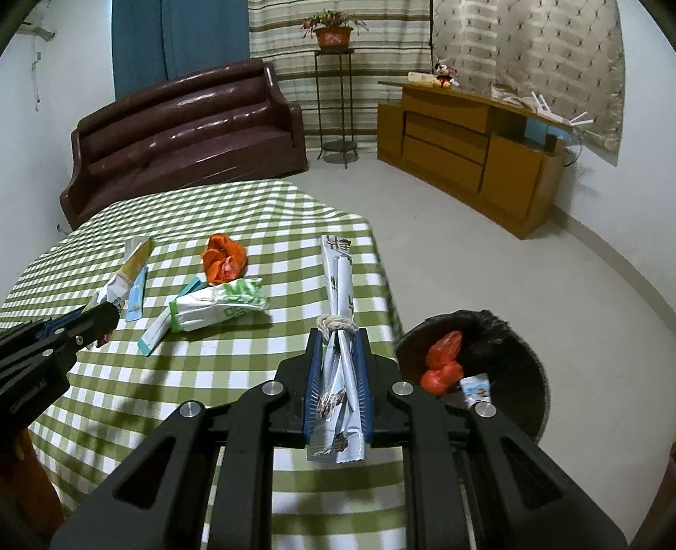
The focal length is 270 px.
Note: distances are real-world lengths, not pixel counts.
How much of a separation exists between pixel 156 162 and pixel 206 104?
0.593 meters

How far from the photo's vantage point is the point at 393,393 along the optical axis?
7.6 centimetres

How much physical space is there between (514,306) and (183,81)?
244.3cm

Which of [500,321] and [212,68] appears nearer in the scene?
[500,321]

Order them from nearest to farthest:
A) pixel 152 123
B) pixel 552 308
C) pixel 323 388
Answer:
pixel 323 388
pixel 552 308
pixel 152 123

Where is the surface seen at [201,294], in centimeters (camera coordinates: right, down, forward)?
(-10.4, 1.5, 18.5)

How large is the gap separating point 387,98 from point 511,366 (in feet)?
6.823

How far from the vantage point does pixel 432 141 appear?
4.514 ft

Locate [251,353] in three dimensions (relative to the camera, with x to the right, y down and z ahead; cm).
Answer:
(-6.0, 5.4, 17.4)

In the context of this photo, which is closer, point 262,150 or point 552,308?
point 552,308

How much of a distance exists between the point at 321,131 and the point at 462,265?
59.92 inches

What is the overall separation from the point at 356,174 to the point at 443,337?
162.2cm

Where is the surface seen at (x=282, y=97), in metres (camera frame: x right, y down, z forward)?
(-0.414, -1.318, 1.660)

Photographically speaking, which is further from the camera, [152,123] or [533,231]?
[152,123]

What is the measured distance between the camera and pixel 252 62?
1.538 m

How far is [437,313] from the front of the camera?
0.874m

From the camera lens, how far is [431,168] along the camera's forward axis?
149.7 cm

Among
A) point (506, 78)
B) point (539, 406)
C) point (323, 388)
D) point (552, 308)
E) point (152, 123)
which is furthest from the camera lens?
point (152, 123)

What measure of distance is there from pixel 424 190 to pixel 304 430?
1.651m

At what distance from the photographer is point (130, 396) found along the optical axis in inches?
5.67

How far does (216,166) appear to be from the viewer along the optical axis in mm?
1472

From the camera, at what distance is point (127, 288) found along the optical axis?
0.142m

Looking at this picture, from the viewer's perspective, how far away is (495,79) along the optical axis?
1.126 metres
